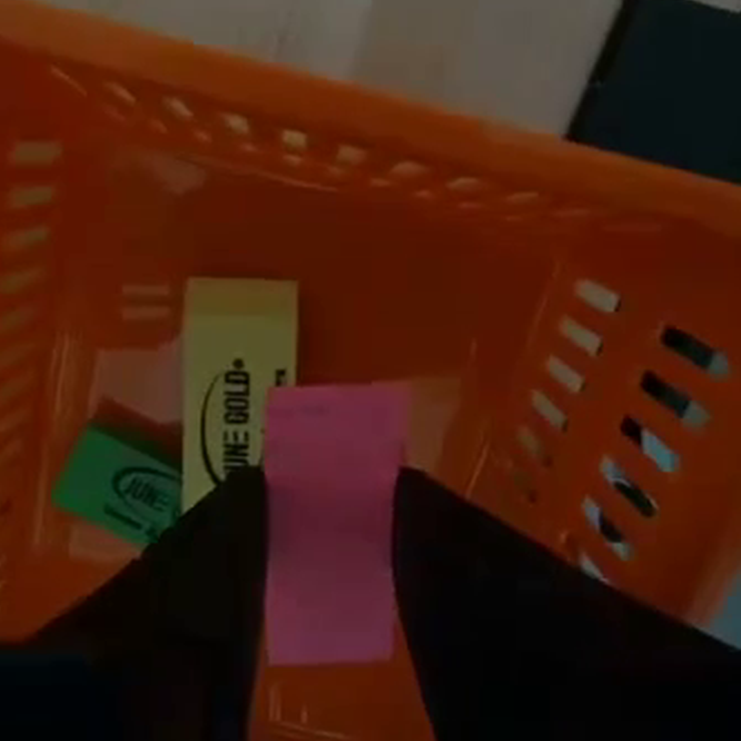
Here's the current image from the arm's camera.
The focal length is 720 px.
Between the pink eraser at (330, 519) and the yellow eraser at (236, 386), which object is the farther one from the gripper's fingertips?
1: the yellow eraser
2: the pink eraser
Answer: 1
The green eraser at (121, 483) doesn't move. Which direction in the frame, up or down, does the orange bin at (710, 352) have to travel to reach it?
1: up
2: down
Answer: 2
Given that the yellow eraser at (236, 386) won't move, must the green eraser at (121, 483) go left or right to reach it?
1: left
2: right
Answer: 2
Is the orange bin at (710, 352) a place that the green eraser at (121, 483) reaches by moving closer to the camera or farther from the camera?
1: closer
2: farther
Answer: 1
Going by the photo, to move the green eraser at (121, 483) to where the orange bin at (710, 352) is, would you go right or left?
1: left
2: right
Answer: 2
